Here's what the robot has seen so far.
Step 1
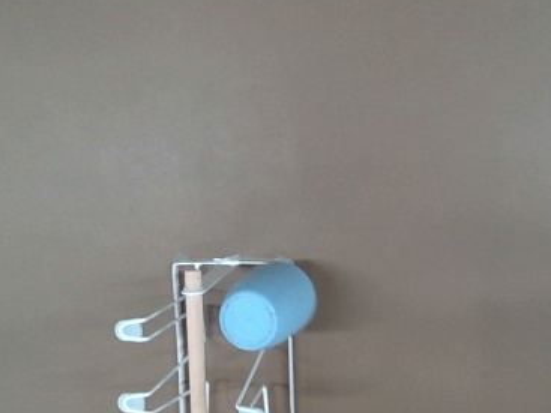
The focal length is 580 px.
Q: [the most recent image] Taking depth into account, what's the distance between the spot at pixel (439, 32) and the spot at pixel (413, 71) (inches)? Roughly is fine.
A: 2 in
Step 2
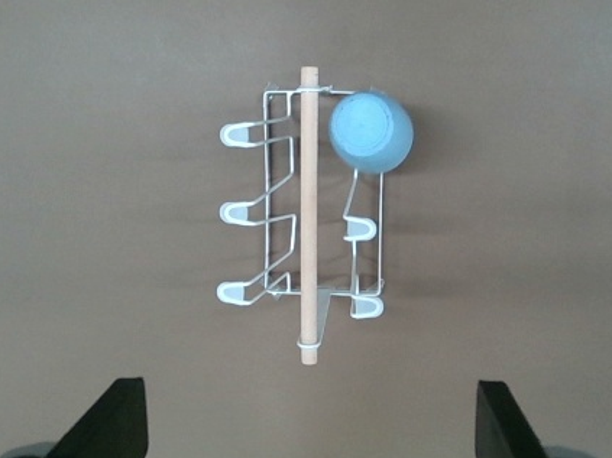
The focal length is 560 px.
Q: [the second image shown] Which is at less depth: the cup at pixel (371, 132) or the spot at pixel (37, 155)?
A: the cup at pixel (371, 132)
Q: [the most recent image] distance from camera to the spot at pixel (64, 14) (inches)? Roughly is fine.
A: 25 in
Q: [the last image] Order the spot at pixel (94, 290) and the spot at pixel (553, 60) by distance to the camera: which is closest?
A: the spot at pixel (553, 60)
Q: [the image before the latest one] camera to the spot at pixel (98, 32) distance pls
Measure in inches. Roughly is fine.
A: 26 in
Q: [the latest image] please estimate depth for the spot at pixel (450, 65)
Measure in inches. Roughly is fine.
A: 23 in
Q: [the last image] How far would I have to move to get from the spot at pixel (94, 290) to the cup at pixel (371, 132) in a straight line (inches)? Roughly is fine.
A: 16 in
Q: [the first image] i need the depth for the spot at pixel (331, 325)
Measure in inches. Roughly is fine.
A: 25 in
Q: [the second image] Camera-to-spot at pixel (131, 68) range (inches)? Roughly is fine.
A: 25 in
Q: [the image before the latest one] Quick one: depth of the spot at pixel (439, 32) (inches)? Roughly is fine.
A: 25 in
